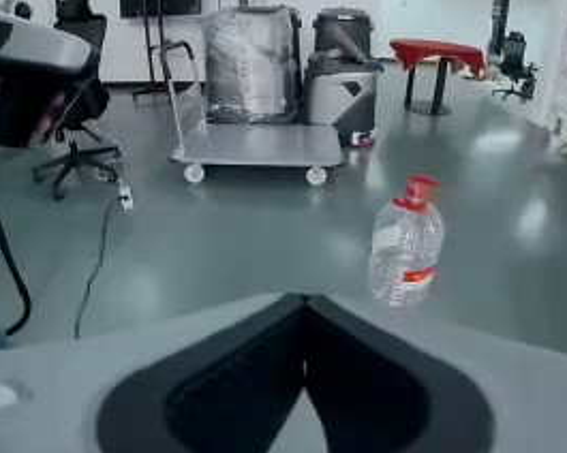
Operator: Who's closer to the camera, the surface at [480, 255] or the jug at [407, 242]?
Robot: the jug at [407, 242]
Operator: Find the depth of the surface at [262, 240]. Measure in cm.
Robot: about 164.9 cm
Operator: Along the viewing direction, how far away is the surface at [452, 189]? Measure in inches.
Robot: about 78.1 in
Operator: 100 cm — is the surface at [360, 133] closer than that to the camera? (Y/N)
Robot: N
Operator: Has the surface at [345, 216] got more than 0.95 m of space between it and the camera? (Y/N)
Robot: Y
